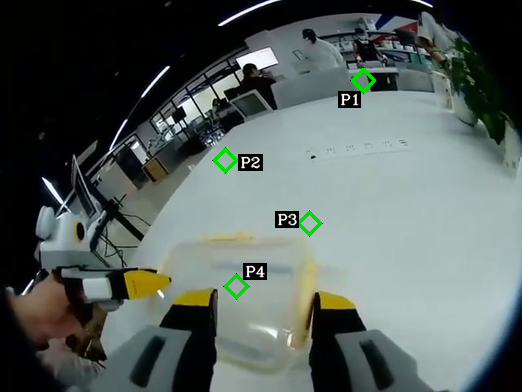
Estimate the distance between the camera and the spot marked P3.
23.2 centimeters.
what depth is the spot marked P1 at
157.9 centimeters.
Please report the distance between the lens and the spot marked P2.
56.4 centimeters.
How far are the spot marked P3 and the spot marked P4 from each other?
12.6 centimeters.
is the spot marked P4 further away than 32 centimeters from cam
No.
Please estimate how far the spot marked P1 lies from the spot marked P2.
245.0 centimeters.
